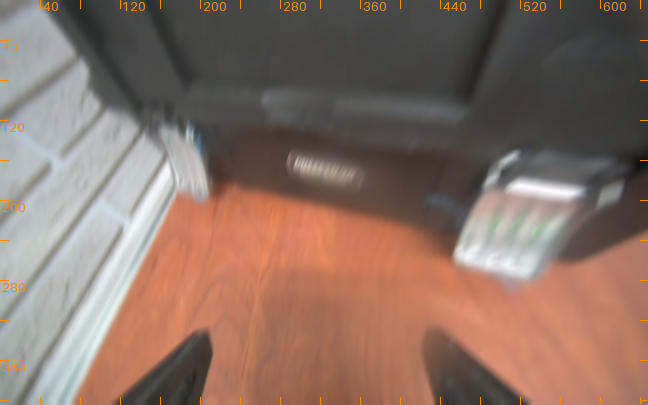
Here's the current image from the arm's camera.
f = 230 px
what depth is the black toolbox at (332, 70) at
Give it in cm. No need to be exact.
11

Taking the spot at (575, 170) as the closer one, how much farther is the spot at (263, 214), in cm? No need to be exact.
13

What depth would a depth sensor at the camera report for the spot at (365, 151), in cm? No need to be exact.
14

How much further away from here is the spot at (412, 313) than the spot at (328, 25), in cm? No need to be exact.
6

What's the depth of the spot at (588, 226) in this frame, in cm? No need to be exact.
12

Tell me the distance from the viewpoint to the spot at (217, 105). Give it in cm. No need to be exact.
14

